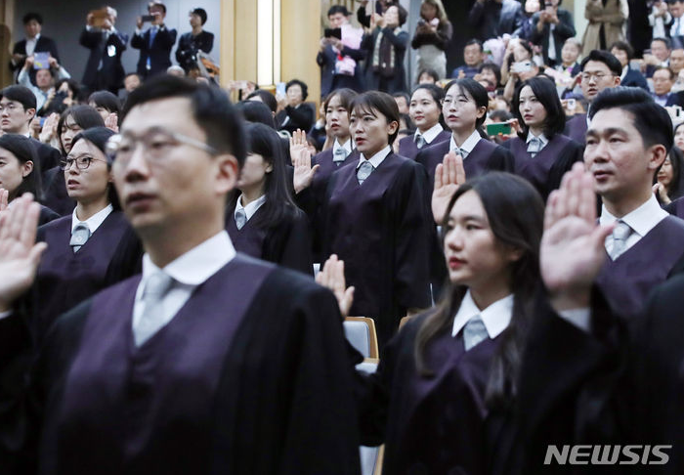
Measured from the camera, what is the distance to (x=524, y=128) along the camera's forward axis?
633 cm

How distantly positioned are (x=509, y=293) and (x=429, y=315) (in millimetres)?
219

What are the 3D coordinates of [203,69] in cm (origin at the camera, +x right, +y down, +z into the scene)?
(-159, -193, 1094)

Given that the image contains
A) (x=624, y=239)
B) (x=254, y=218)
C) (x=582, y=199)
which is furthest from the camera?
(x=254, y=218)

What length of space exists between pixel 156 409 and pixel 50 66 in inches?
419

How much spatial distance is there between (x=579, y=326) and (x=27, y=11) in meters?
16.0

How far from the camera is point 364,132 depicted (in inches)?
217

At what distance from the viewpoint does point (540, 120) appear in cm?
620

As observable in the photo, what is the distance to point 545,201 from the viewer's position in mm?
5824

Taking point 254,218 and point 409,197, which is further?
point 409,197

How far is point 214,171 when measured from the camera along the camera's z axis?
1987 millimetres

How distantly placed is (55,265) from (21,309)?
6.24ft

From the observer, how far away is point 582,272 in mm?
1787

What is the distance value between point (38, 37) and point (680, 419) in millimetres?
12429

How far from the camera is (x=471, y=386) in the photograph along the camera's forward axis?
2.31 m

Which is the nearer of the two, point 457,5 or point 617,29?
point 617,29

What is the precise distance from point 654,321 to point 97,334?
1.15 meters

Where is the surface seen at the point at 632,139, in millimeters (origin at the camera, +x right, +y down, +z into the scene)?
(993, -335, 3246)

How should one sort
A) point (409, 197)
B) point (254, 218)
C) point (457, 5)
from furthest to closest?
1. point (457, 5)
2. point (409, 197)
3. point (254, 218)

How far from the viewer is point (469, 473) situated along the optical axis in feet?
7.42

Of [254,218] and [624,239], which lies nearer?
[624,239]

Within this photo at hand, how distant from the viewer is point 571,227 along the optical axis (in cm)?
182

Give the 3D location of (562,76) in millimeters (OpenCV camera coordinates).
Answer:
(2235, -1630, 9634)
